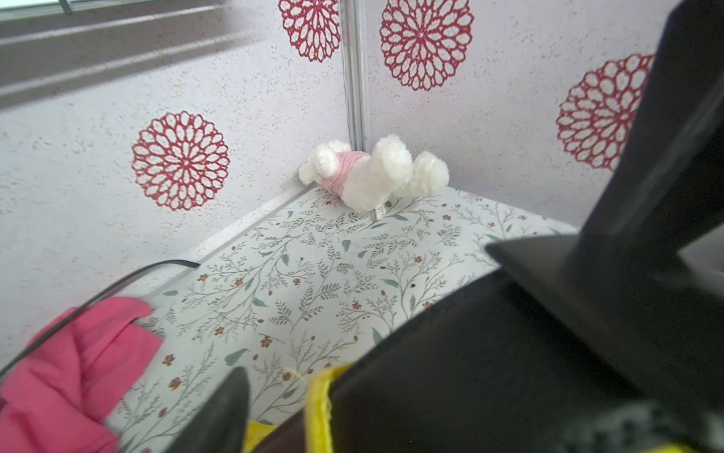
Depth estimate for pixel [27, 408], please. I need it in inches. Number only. 11.4
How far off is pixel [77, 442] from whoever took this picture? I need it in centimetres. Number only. 29.2
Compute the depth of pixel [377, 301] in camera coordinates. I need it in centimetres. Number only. 44.0
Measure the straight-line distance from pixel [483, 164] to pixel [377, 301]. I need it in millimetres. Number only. 386
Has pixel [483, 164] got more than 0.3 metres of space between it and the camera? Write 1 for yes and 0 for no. 1
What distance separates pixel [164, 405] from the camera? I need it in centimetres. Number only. 34.3
